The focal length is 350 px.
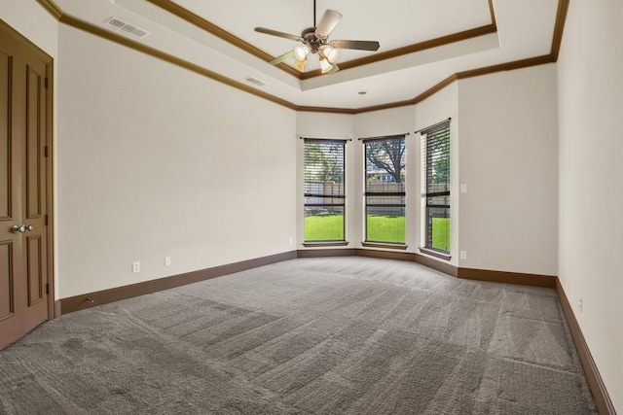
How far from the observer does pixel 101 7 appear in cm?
333

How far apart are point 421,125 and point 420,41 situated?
188 cm

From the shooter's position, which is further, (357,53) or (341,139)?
(341,139)

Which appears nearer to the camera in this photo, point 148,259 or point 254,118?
point 148,259

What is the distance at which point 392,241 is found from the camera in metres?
6.89

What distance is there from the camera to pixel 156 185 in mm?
4387

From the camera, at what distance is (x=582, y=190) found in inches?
105

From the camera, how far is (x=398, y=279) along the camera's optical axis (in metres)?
5.12

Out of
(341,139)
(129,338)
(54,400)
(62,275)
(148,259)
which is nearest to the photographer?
(54,400)

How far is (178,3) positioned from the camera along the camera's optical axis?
3746 mm

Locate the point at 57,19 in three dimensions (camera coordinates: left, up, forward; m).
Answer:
(2.52, 1.87, 3.43)

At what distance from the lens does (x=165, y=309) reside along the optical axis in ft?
12.1

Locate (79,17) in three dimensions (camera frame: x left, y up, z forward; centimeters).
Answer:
(235, 193, 350)

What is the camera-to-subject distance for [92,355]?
2.60 meters

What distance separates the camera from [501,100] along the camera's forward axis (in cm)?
484

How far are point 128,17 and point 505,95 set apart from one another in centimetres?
477

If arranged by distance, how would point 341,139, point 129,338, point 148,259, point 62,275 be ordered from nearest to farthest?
point 129,338, point 62,275, point 148,259, point 341,139

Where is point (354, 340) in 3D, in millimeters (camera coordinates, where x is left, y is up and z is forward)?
(-361, -1112, 2879)

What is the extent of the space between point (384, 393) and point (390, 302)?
6.28 ft

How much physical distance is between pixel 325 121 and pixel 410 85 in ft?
6.49

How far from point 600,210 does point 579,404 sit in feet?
3.71

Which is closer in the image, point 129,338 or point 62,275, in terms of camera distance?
point 129,338

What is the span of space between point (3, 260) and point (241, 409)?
234 centimetres
